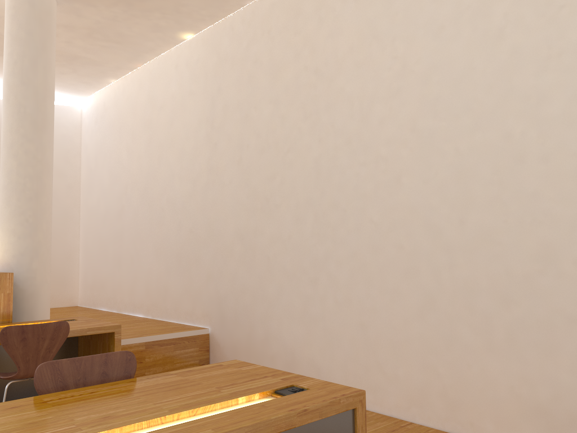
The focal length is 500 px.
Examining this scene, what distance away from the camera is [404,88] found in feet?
11.0

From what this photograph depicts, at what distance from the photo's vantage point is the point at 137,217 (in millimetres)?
6307

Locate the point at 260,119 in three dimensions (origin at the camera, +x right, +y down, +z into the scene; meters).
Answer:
(-0.26, -0.88, 4.52)

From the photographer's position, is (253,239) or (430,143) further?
(253,239)

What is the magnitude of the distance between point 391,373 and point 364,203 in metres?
1.17

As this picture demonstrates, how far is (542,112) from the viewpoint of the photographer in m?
2.69

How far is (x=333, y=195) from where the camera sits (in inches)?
150

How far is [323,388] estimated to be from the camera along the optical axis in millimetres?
1753

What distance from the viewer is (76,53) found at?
603 cm

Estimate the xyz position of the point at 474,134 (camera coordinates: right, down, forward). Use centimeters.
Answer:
(111, -49, 297)

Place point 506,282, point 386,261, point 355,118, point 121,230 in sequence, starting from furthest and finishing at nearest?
point 121,230 > point 355,118 > point 386,261 > point 506,282

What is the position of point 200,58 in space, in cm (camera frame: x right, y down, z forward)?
(-93, -168, 532)

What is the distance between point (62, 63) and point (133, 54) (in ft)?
3.39

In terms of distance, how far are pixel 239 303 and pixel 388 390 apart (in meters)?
1.75

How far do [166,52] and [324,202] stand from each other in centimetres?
324

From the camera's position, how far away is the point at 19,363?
116 inches

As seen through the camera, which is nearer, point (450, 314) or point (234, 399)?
point (234, 399)

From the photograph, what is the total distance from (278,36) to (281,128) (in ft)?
2.70

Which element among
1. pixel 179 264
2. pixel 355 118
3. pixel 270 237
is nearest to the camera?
pixel 355 118

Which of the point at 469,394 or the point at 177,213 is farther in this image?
the point at 177,213

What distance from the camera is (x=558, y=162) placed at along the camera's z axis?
8.58 ft

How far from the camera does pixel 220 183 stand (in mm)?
4944

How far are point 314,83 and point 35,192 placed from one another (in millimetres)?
2612
